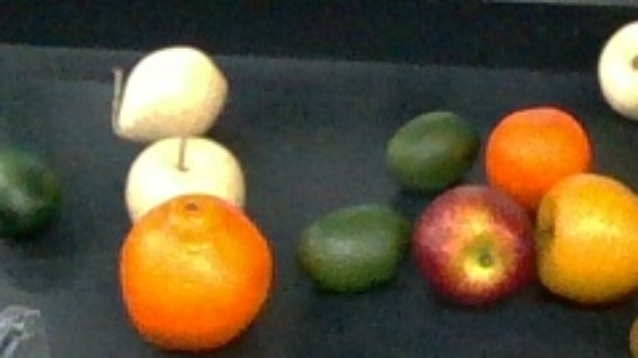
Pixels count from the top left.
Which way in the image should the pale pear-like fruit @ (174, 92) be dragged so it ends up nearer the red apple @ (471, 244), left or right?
Right
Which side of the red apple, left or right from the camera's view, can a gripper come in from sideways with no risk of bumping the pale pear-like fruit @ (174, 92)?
Right
